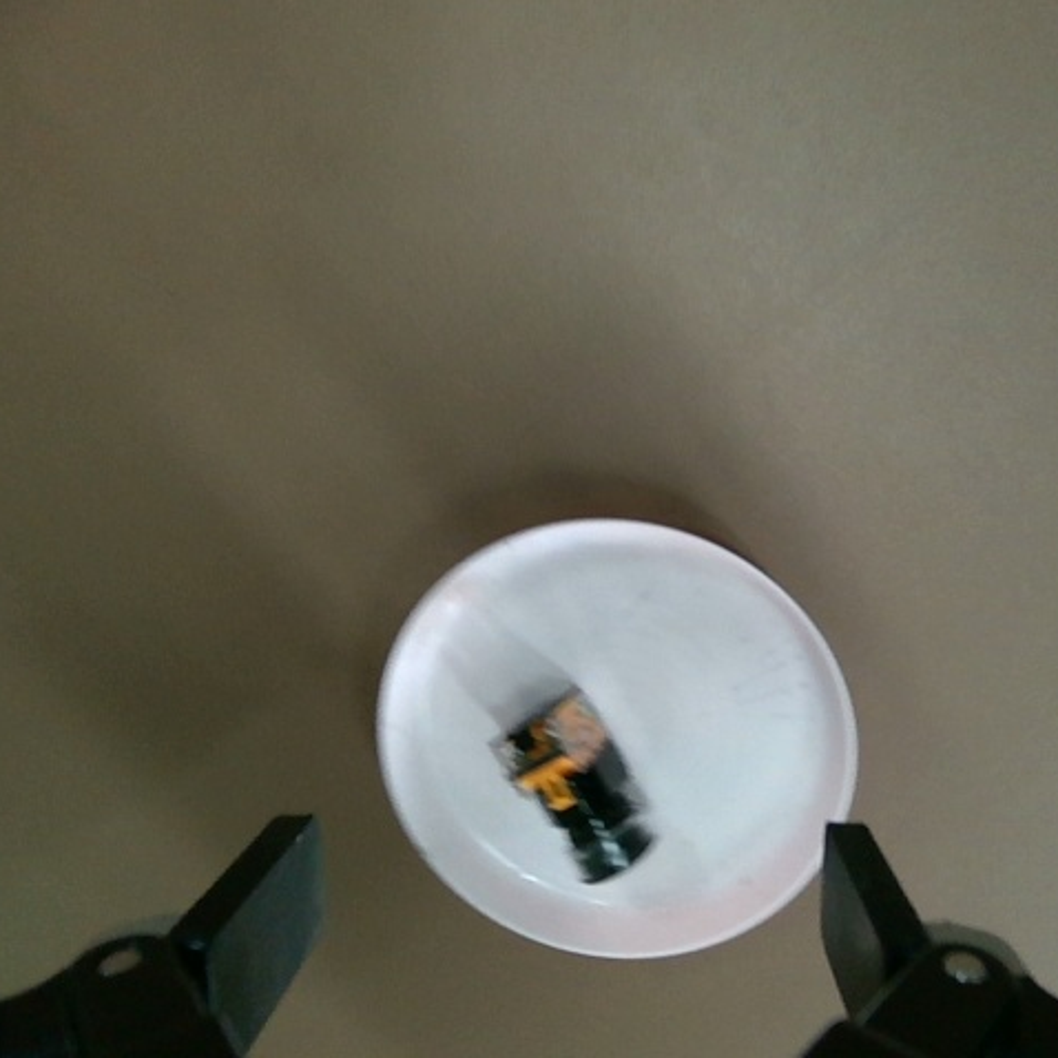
(1) Where should a highlight box go to cover the pale pink plate located at 742,658, right or left? Format: JSON
Solution: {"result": "right"}
(2) Would turning the camera left swing it away from or toward the pale pink plate located at 742,658? Format: JSON
Solution: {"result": "away from"}
